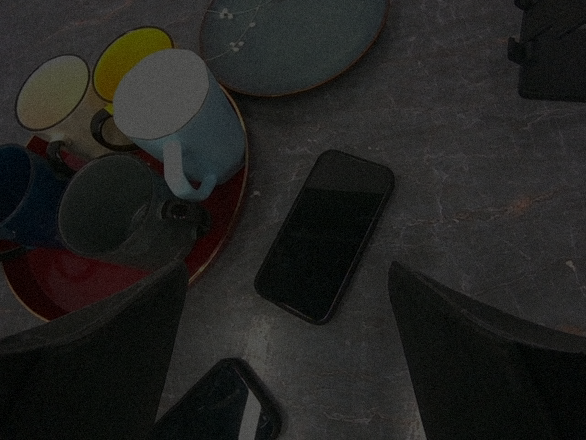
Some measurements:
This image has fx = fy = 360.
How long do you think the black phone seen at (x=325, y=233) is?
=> Approx. 5.9 inches.
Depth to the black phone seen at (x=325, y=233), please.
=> Approx. 12.3 inches.
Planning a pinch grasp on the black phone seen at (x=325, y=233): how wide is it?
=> Approx. 3.0 inches.
